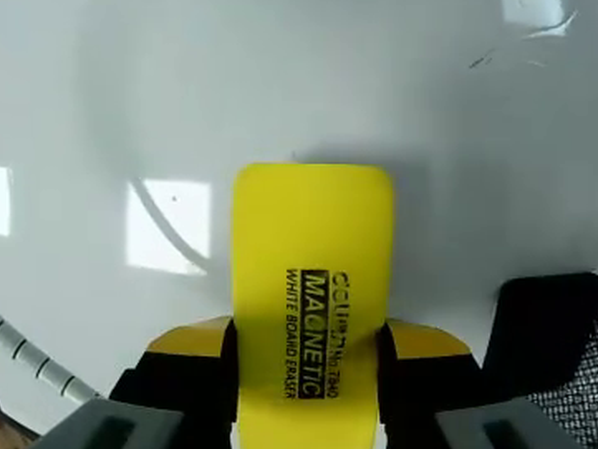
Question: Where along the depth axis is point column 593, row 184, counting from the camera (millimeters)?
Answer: It's 141 mm away.

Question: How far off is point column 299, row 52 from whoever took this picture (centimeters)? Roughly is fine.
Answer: Depth: 14 cm.

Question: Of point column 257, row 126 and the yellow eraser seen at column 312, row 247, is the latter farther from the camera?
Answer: No.

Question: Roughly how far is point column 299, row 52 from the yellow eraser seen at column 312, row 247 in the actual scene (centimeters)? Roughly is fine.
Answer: It's about 9 cm.

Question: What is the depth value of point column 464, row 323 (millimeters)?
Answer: Looks like 154 mm.

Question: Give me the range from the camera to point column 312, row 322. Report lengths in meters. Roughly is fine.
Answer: Its depth is about 0.10 m.

